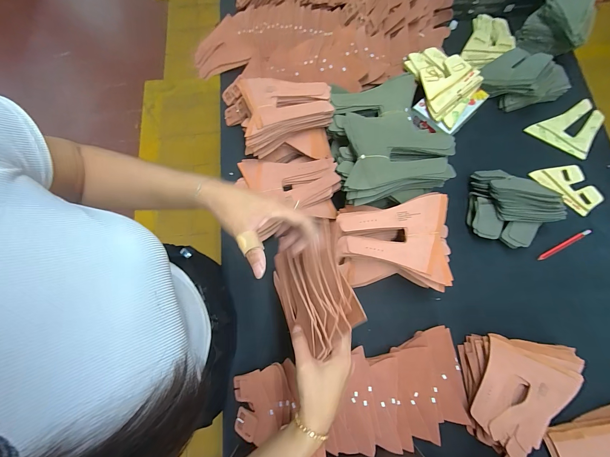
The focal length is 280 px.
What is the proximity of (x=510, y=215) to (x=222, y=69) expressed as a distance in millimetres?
803

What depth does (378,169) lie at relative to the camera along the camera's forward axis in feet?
1.703

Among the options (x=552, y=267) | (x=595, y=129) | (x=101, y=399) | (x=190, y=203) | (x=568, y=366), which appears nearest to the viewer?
(x=101, y=399)

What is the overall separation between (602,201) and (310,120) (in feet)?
2.325

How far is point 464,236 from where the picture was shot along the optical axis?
0.631m

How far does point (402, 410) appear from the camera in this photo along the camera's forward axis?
50.5cm

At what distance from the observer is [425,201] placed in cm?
51.3

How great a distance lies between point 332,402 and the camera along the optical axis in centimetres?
31.4

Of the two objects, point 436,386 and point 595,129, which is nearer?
point 436,386

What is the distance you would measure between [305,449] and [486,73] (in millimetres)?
888

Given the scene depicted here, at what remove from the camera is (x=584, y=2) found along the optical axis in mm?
645

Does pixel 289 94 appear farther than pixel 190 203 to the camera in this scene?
Yes

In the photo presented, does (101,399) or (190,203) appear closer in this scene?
(101,399)

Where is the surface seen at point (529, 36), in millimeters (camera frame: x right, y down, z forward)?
(575, -492, 702)

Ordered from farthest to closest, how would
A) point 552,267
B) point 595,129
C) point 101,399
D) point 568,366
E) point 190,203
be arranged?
point 595,129
point 552,267
point 568,366
point 190,203
point 101,399

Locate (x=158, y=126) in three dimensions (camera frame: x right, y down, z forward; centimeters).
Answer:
(-85.2, -59.8, 161.2)

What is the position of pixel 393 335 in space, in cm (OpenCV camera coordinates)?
(18.9, 22.9, 58.9)

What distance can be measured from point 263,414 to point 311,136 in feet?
1.889

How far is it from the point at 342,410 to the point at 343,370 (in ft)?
0.792

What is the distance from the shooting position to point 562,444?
0.502 m

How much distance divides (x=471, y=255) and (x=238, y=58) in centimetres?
76.5

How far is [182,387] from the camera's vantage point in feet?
0.762

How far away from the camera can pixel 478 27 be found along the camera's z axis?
766 millimetres
